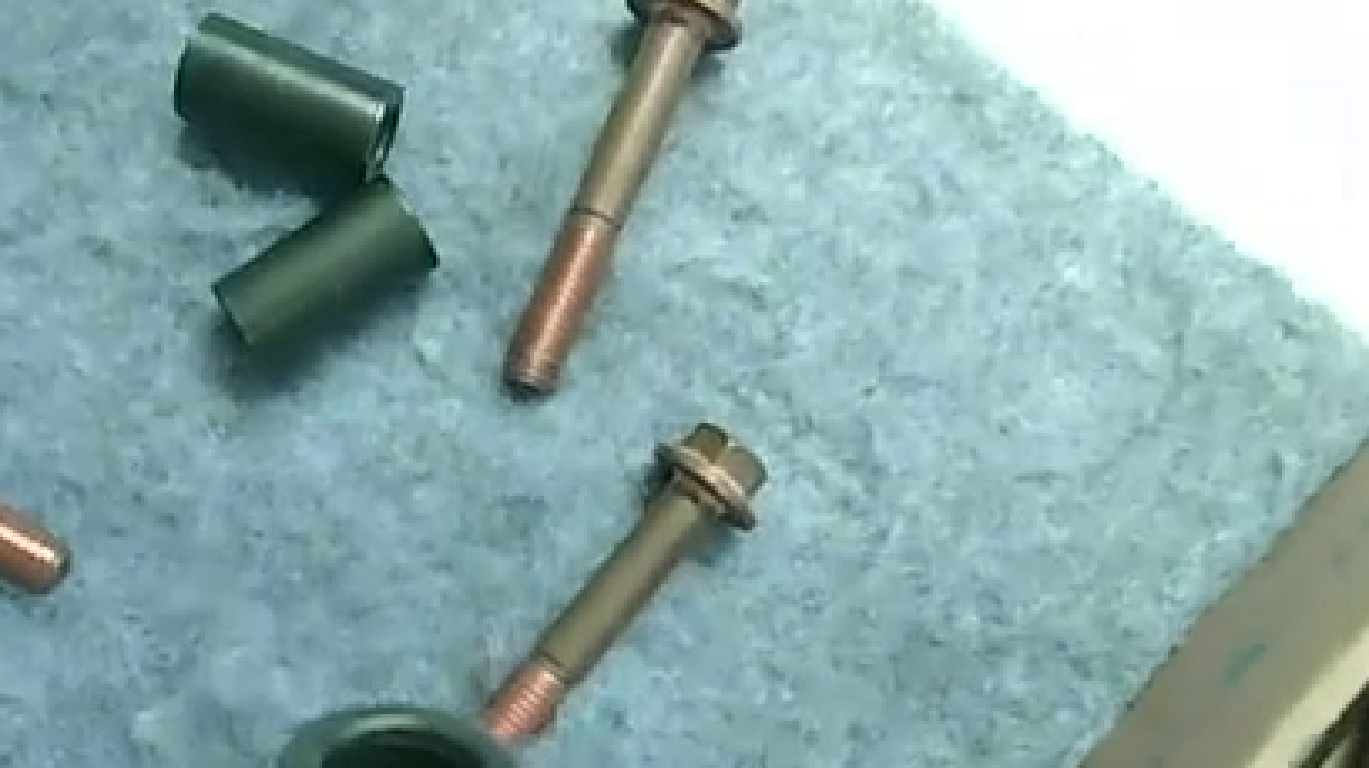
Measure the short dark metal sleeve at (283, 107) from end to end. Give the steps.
True size ≈ 3.6 cm
Edges: (180, 66), (386, 149)
Size in pixels = √((386 - 180)² + (149 - 66)²) = 222 px
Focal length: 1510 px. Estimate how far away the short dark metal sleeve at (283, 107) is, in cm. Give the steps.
Distance from the camera = focal length · true size / size in pixels = 1510 · 3.6 / 222 = 24.5 cm
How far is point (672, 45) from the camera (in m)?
0.251
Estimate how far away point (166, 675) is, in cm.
25.2
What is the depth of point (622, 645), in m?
0.254
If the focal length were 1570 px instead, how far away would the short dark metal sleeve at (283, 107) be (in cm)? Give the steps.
Distance from the camera = focal length · true size / size in pixels = 1570 · 3.6 / 222 = 25.5 cm
